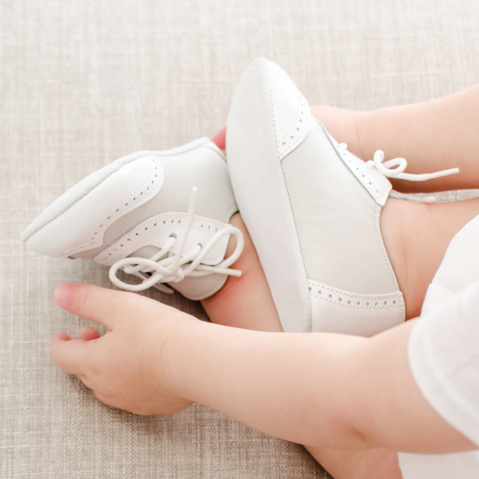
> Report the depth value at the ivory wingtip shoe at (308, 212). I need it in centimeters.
25.1 cm.
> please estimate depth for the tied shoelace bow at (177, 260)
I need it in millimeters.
257 mm.
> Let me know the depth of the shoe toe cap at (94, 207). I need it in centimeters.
24.0 cm.
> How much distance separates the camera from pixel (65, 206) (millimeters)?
238 mm.
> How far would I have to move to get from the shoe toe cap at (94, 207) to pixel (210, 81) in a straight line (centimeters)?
9.2 cm.
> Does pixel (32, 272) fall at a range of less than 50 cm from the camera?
Yes.
